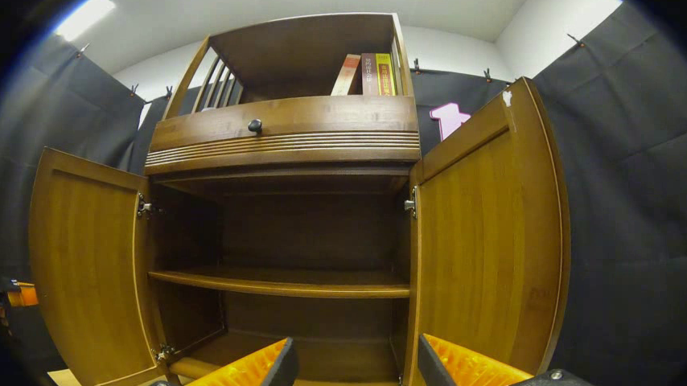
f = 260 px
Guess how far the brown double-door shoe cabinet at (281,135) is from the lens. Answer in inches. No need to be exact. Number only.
18

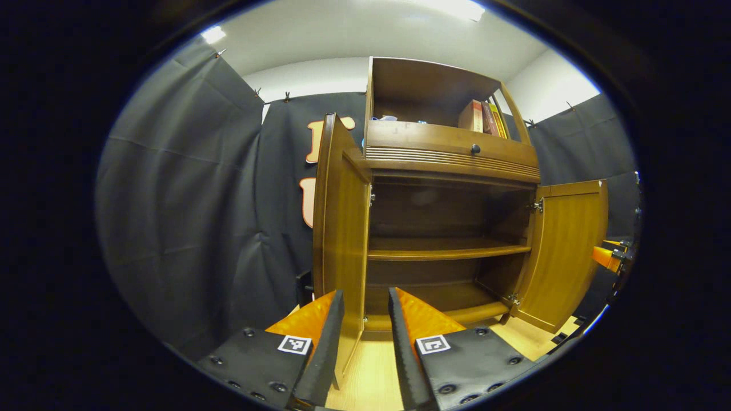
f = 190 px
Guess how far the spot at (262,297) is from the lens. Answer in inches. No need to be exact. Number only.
30

